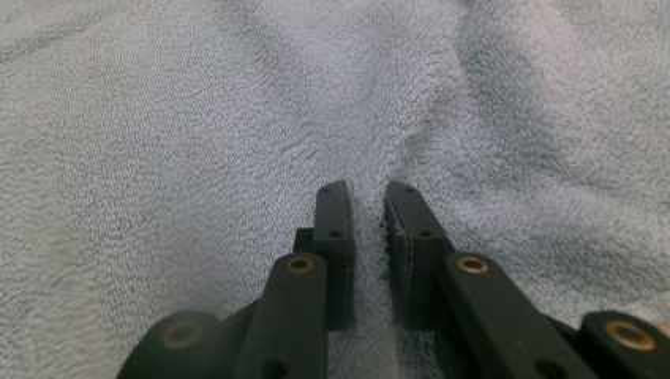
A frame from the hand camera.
The nearer to the camera, of the cloth located at <196, 119> and the point at <209, 183>, is the point at <209, 183>.
Out of the point at <41, 250> and the point at <223, 363>, closest to the camera is the point at <223, 363>.
The vector from the point at <312, 97> to the cloth located at <196, 119> has a length of 6 centimetres.
Between the point at <413, 247> and the point at <549, 337>, the object deeper in the scene is the point at <413, 247>.
